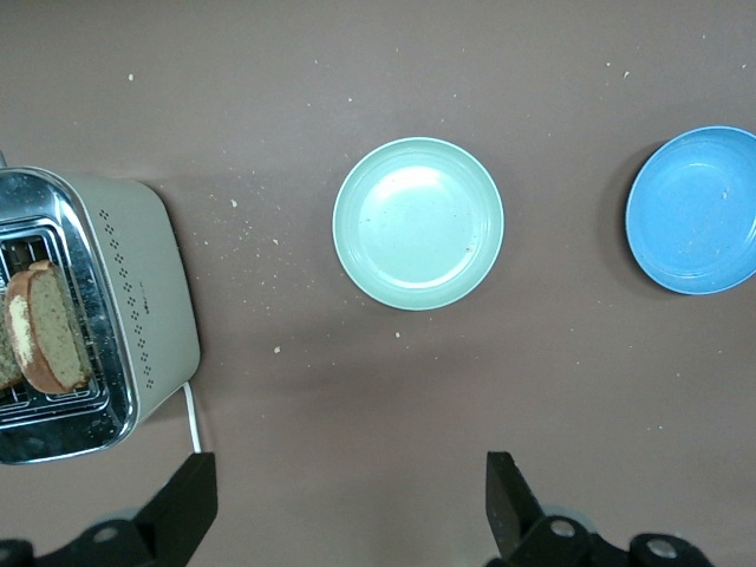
Is nudging the toaster at x=103, y=229 to the right in the camera frame the way to close the gap between it and the gripper?
A: no
B: yes
B
Which way should the top bread slice at x=40, y=319 slide to get closer to the centre of the photo, right or left?
A: right
B: left
A
Hit the top bread slice at x=40, y=319 from its right side, as seen in the image: would it move toward the picture's middle?
A: no
B: yes
A
